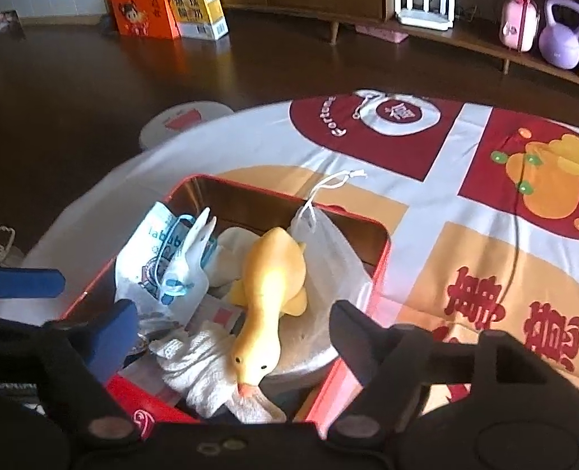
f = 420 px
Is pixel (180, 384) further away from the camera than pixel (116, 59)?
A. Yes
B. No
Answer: B
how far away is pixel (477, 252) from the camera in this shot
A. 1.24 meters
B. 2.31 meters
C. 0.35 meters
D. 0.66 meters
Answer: C
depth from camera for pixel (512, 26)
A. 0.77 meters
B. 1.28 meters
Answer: B
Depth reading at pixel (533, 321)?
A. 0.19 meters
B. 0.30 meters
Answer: B
